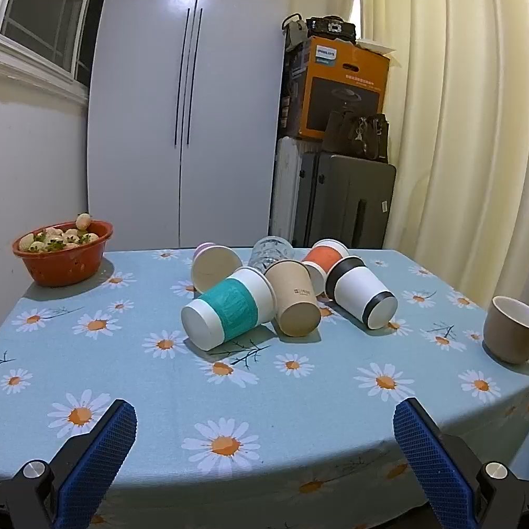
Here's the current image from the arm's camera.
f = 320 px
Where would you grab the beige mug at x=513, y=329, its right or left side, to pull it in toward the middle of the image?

Left

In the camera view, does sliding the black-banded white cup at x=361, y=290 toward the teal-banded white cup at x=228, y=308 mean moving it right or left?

Left

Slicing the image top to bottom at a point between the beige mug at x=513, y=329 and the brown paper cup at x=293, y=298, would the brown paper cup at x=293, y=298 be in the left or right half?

Left

